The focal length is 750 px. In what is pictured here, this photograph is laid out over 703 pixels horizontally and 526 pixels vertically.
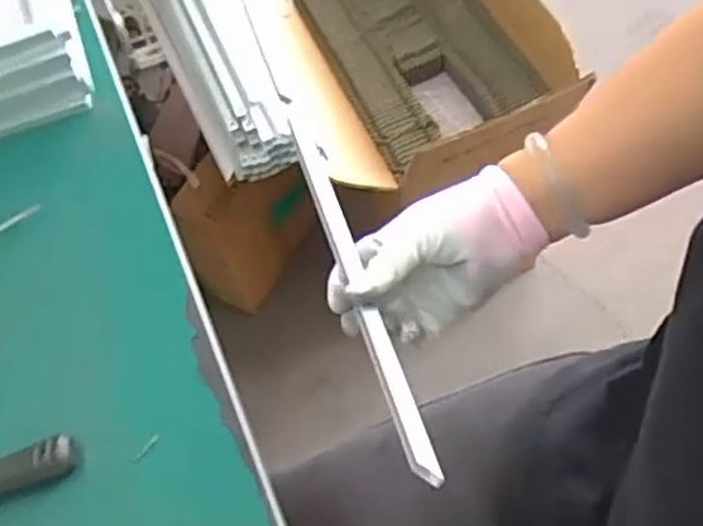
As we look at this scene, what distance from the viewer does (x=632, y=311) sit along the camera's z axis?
1173mm

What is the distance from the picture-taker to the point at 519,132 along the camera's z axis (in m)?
0.889

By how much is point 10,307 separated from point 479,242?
29.6cm

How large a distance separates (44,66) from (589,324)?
3.011 ft

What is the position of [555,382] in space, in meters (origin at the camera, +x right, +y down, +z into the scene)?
(0.152, 0.089, 0.558)

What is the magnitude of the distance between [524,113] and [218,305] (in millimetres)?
590

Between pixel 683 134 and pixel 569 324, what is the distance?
0.763 meters

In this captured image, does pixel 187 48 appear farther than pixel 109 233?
Yes

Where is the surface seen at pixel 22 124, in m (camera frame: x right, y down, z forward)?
(-0.232, -0.098, 0.528)

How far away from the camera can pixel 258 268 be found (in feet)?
3.961

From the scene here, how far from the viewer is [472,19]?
1088mm

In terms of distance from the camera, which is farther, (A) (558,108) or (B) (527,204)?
(A) (558,108)

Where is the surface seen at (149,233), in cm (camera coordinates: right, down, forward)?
(-13.2, -1.9, 49.0)

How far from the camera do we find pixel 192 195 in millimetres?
1132

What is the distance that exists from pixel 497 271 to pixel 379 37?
65.7 centimetres

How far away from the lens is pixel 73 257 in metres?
0.477

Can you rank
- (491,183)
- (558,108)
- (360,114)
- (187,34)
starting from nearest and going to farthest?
(491,183), (187,34), (558,108), (360,114)

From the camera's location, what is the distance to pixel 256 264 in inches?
47.40

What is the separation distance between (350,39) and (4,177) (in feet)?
2.107

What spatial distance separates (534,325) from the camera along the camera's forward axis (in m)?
1.184

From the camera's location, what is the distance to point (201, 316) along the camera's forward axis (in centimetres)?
45.7

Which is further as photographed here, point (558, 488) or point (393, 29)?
point (393, 29)

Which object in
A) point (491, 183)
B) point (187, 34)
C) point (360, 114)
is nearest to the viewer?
point (491, 183)
